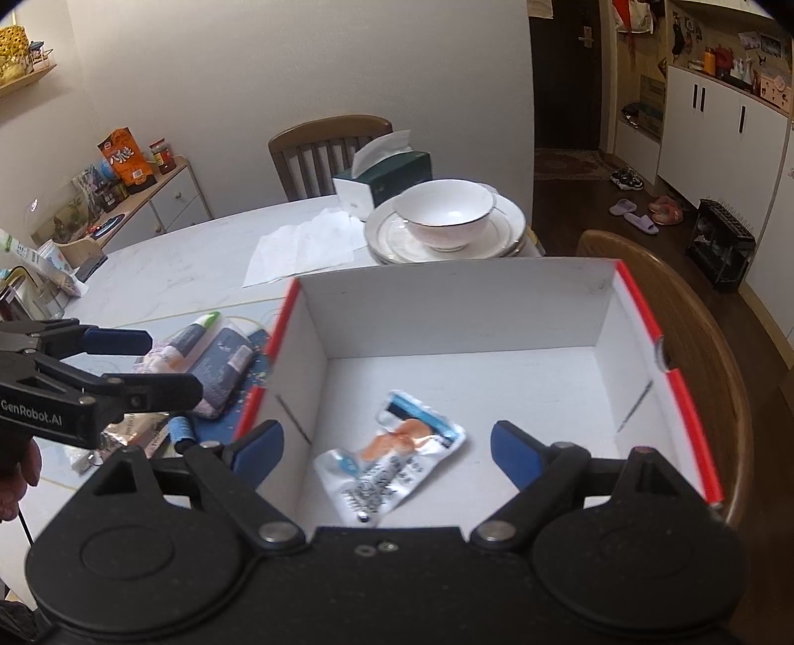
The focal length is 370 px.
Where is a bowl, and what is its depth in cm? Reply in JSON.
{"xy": [445, 214], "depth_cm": 43.4}
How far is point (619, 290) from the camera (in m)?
0.26
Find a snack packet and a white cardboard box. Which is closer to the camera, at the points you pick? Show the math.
Snack packet: at (367, 482), depth ~ 26.7 cm
White cardboard box: at (550, 346), depth ~ 34.0 cm
Compare the depths: 26.7 < 34.0
Answer: snack packet
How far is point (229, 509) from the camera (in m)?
0.06
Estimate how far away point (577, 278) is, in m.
0.28
